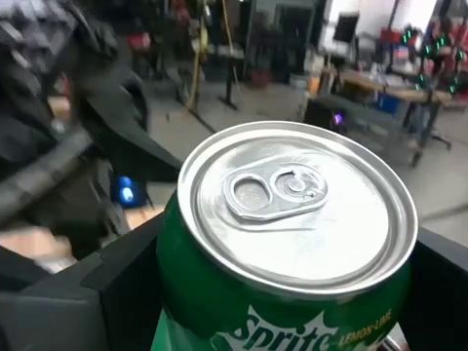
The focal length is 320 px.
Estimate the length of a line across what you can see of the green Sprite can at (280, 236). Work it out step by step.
True size ≈ 6.0 cm
Edge pixels: (160, 236), (415, 236)
Size in pixels = 415 − 160 = 255 px
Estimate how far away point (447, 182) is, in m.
3.12
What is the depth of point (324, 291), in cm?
6.1
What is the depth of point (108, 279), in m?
0.06
